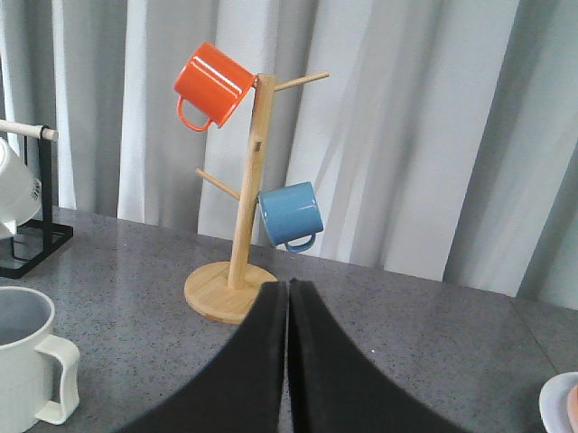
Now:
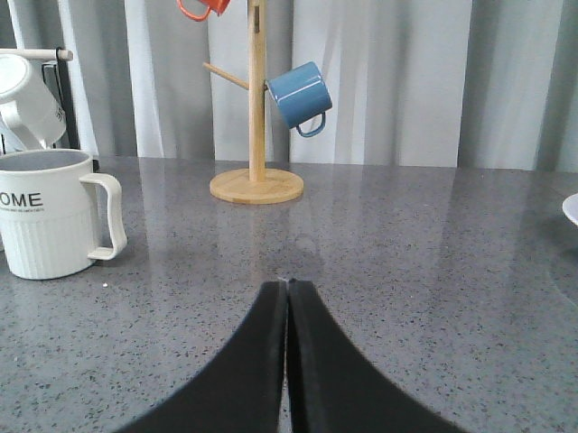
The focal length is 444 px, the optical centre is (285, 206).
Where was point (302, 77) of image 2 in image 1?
[295, 199]
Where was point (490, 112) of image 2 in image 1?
[484, 235]
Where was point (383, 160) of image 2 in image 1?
[369, 260]
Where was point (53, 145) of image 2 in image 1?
[24, 226]
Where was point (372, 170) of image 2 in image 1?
[356, 276]
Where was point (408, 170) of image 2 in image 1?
[393, 280]
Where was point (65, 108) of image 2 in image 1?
[43, 183]
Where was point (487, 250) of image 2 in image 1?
out of view
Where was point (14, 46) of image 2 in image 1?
[1, 87]
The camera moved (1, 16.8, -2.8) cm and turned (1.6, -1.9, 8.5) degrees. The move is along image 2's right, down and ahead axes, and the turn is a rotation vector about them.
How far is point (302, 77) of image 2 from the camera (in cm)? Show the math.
Match in image 1: (295, 199)
Lens distortion: small
With the camera's turn undone = (295, 199) rotated by (-1.6, 1.9, -8.5) degrees = (309, 209)
Shift in y = 209 − 77 = 132 px
Pixels from centre = 209 − 206 = 3 px
Depth = (focal length × move down − pixels from centre × move ahead) / shift = (444 × 16.8 − 3 × (-2.8)) / 132 = (7459.2 − (-8.4)) / 132 = 7467.6 / 132 = 56.6 cm
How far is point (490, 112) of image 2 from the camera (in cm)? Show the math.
Match in image 1: (484, 235)
Lens distortion: small
With the camera's turn undone = (484, 235) rotated by (-1.6, 1.9, -8.5) degrees = (505, 217)
Shift in y = 217 − 112 = 105 px
Pixels from centre = 217 − 206 = 11 px
Depth = (focal length × move down − pixels from centre × move ahead) / shift = (444 × 16.8 − 11 × (-2.8)) / 105 = (7459.2 − (-30.8)) / 105 = 7490 / 105 = 71.3 cm
